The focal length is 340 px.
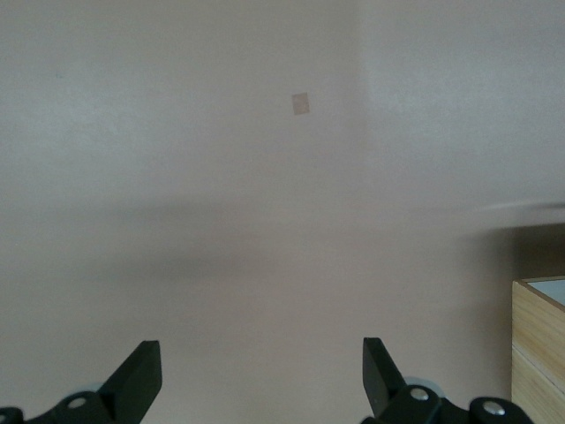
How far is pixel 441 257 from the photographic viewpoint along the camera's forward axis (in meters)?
0.543

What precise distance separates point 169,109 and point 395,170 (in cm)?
35.5

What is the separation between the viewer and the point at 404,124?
506mm

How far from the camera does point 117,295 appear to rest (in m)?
0.586

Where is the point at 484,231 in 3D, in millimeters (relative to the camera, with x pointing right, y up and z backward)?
(311, -25, -531)

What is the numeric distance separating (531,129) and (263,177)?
0.402 metres

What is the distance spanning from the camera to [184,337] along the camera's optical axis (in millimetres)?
596

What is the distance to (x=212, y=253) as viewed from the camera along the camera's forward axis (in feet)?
1.845

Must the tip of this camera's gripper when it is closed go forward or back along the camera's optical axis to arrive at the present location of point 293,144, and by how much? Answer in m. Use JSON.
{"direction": "forward", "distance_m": 0.356}

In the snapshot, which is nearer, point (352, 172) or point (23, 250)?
point (352, 172)

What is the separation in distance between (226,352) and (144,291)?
176 mm

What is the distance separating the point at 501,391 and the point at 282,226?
47.6 cm

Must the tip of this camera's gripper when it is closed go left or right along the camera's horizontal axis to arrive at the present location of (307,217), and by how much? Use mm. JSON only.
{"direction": "right", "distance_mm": 45}

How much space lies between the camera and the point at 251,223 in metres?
0.548

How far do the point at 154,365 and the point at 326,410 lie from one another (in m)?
0.561

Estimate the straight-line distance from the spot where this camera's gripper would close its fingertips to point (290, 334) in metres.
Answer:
0.442

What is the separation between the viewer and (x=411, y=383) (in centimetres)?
57.3

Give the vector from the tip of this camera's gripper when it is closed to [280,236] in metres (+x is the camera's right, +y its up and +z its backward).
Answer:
(0.002, 0.030, -0.386)

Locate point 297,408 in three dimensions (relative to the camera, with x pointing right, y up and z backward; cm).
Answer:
(2.1, -34.7, -61.2)

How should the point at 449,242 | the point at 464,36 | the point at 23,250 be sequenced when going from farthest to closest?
the point at 23,250
the point at 449,242
the point at 464,36

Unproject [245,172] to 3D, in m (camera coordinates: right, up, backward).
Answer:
(-0.061, 0.067, -0.532)

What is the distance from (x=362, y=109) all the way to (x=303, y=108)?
0.287 feet

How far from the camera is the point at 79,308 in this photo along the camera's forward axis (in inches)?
23.45

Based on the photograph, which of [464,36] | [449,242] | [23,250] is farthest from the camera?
[23,250]

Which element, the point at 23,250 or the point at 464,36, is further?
the point at 23,250

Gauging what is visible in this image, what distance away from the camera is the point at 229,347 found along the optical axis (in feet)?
1.951
